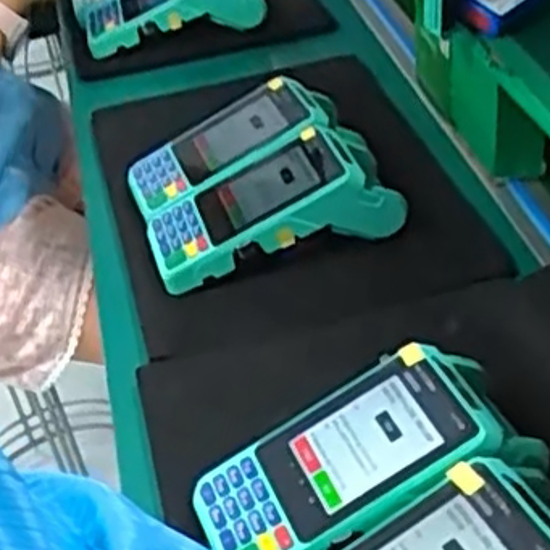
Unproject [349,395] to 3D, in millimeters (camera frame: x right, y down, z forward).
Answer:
(39, 63, 502)

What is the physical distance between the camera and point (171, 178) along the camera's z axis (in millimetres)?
726

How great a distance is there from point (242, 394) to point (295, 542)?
155mm

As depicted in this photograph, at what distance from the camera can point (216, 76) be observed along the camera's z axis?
0.877m

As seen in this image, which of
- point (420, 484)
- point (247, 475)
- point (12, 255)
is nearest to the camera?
point (420, 484)

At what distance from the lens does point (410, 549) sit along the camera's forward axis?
1.393ft

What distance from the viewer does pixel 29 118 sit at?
1.102m

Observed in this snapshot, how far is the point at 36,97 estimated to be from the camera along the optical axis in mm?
1120

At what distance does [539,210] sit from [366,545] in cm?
34.8

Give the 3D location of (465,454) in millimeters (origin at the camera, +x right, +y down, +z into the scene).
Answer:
(88, 83, 445)

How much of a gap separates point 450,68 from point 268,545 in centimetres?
43.8

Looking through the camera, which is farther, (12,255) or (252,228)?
(12,255)

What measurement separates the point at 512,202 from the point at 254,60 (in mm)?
306

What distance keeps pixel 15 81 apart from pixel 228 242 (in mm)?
518

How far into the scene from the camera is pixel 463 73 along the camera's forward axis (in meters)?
0.729

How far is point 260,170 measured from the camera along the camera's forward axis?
69.0 cm

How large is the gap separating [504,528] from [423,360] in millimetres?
106

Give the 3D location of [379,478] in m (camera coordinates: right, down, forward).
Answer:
(0.051, 0.098, 0.463)

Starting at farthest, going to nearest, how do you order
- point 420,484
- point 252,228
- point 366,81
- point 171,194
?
point 366,81 → point 171,194 → point 252,228 → point 420,484

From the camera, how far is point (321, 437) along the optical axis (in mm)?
491

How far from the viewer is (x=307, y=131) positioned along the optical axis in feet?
2.257

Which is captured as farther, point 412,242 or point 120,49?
point 120,49

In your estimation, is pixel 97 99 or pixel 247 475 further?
pixel 97 99
